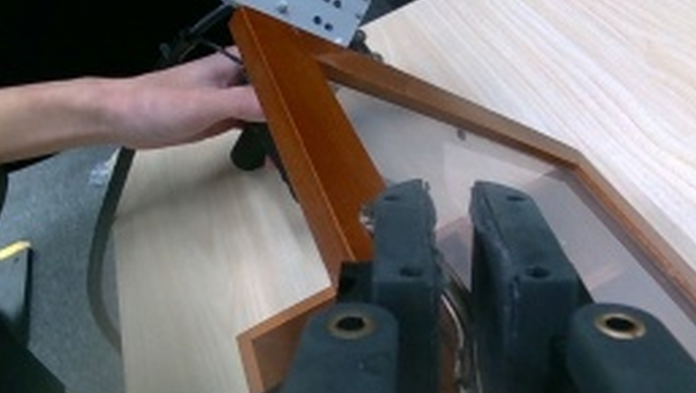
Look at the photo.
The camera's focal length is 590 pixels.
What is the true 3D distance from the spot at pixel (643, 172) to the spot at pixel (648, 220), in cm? 3.7
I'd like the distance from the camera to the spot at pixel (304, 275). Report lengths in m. 0.384
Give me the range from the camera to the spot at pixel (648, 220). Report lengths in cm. 32.5
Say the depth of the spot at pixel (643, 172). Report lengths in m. 0.347
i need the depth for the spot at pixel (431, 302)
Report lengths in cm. 8.0
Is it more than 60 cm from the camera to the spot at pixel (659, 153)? No.
